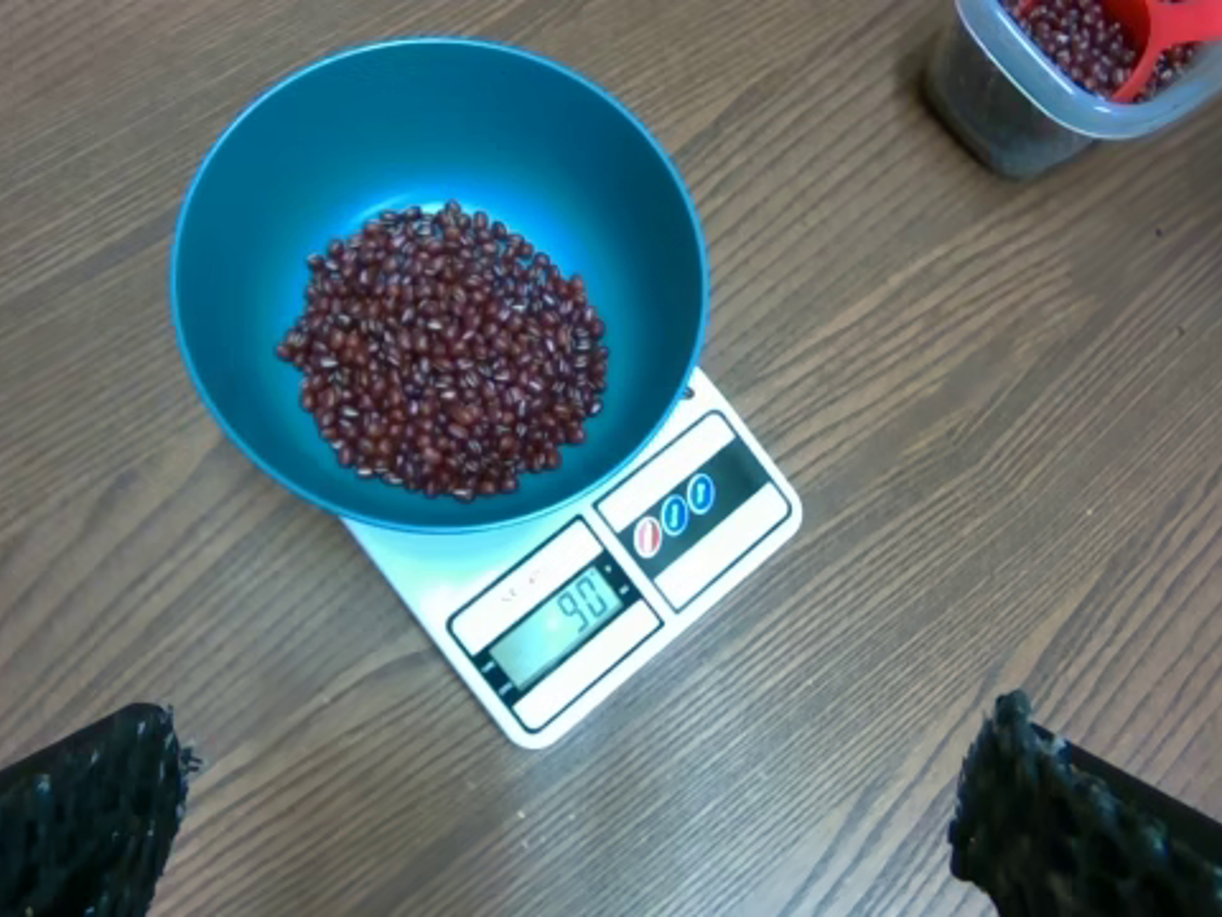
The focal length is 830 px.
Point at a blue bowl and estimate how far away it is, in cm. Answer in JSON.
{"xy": [421, 123], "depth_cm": 30.3}
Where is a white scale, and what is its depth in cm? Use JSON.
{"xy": [558, 597], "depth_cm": 32.2}
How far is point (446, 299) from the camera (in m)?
0.31
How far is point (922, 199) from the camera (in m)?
0.41
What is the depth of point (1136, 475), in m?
0.39
